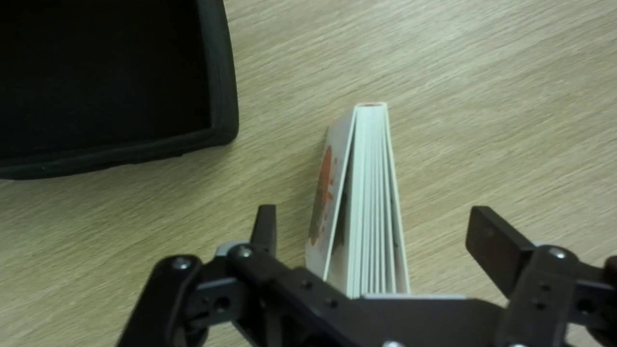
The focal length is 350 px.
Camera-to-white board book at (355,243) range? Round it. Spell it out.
six inches
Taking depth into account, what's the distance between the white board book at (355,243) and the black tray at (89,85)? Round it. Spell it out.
eight inches
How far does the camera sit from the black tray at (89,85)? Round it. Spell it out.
nine inches
